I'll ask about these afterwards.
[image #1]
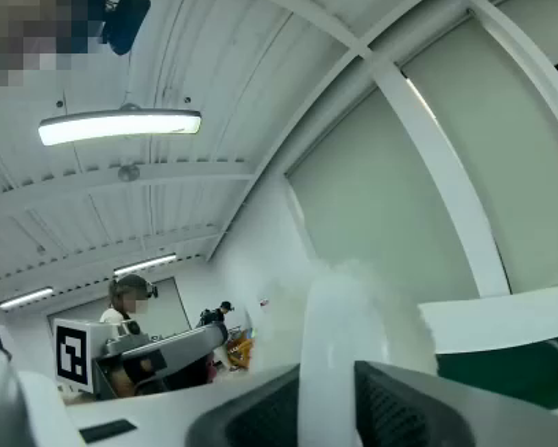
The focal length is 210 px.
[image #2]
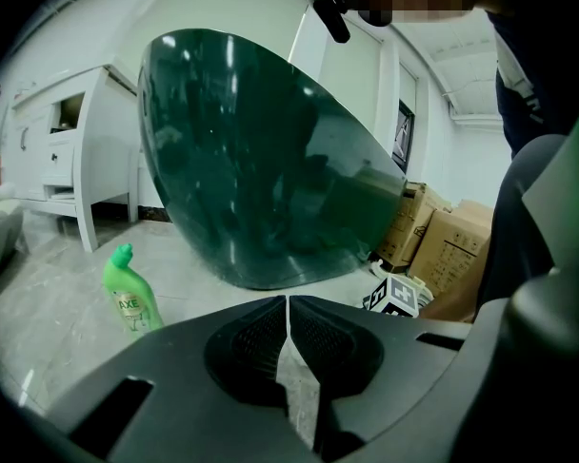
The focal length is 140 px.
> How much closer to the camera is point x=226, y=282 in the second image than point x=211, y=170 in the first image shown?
1.91 m
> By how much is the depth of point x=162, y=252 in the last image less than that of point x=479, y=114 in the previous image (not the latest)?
0.43 m
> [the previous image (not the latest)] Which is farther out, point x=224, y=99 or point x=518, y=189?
point x=224, y=99
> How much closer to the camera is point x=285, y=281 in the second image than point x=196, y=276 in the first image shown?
4.34 m
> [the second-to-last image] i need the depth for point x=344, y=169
1.91 m
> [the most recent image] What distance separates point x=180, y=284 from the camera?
0.37 m
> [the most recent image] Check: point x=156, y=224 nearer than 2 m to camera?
yes
